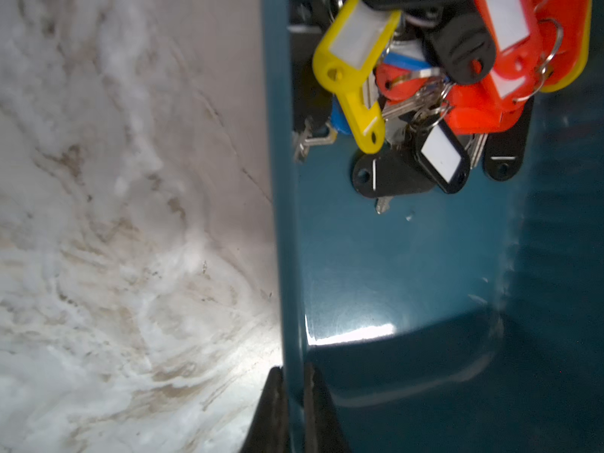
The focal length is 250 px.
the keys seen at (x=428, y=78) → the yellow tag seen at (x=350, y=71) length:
37 mm
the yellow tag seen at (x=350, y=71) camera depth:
94 mm
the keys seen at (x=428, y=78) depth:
107 mm
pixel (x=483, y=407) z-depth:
148 mm
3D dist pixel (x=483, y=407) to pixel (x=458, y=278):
71 mm
